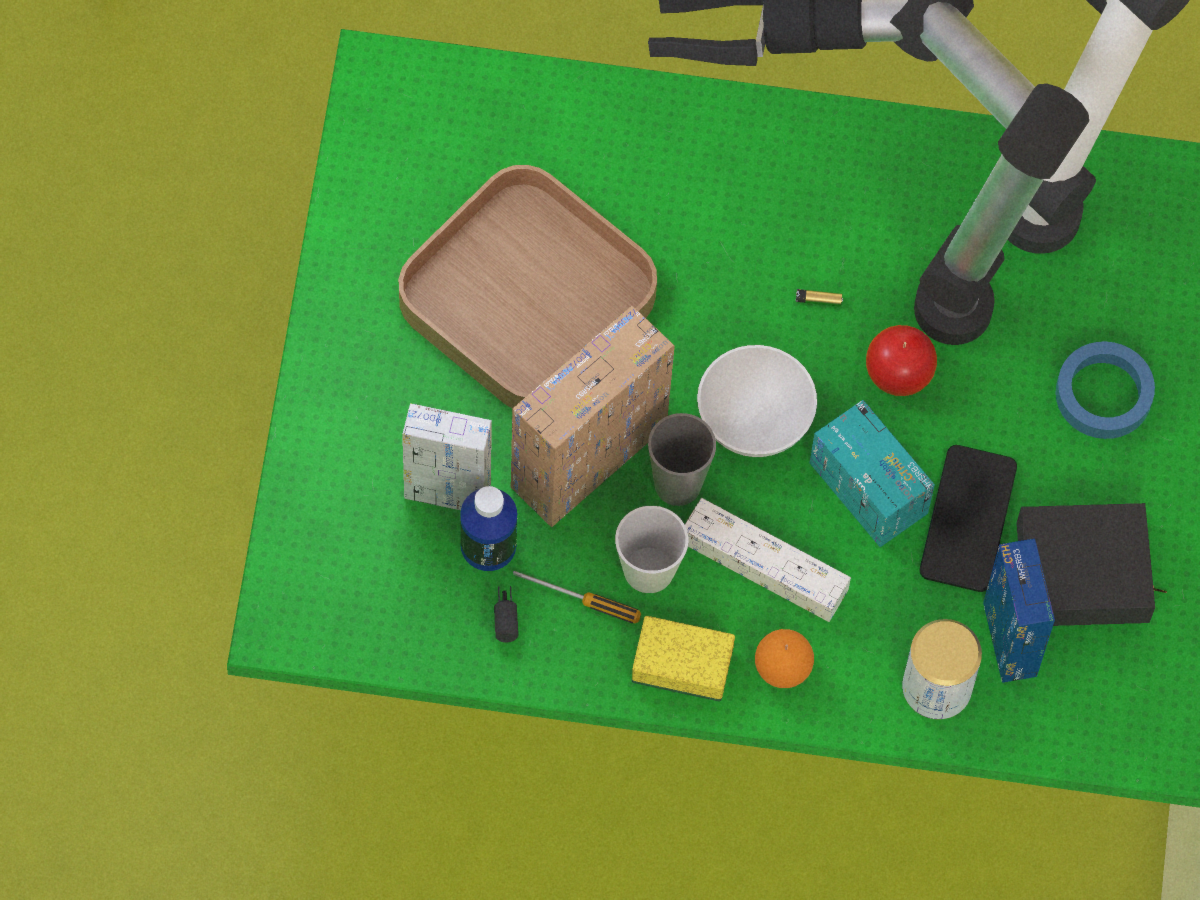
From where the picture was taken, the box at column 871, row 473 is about 501 centimeters away.
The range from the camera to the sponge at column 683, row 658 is 496 centimeters.
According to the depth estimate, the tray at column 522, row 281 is 517 centimeters from the camera.
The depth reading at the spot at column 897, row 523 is 503 centimeters.
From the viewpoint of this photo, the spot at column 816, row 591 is 500 centimeters away.
